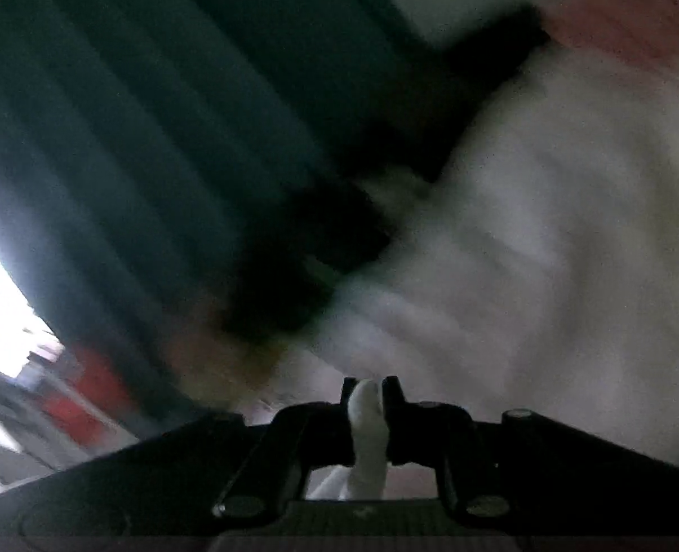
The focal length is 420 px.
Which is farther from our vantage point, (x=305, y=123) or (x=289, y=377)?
(x=305, y=123)

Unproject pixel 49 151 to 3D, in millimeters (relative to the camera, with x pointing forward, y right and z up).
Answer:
(1055, -922, 397)

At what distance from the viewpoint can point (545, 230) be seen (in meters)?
0.313

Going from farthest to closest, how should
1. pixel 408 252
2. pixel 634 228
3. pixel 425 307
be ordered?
pixel 408 252, pixel 425 307, pixel 634 228

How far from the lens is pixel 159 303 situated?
1217 mm

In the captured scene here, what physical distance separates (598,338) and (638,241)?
0.083 m

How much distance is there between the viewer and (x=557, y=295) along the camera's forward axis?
0.265 metres

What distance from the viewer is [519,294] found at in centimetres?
29.2

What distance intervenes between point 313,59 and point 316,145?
12.37 inches

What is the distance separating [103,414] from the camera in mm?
896

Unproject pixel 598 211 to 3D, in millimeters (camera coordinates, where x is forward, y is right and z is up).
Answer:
(283, 203, 53)

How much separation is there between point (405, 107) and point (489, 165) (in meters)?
0.859

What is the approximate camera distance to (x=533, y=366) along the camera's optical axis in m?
0.244

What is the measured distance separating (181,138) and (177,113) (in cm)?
8.6

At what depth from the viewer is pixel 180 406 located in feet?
3.821

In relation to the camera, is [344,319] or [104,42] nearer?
[344,319]

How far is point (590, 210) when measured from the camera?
0.291 m

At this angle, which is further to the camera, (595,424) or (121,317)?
(121,317)

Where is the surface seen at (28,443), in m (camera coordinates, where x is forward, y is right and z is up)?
(1.187, -1.211, -0.621)

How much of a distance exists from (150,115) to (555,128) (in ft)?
3.871

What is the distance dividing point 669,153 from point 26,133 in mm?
1538

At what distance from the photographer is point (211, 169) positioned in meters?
1.234

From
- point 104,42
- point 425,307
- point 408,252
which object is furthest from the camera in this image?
point 104,42
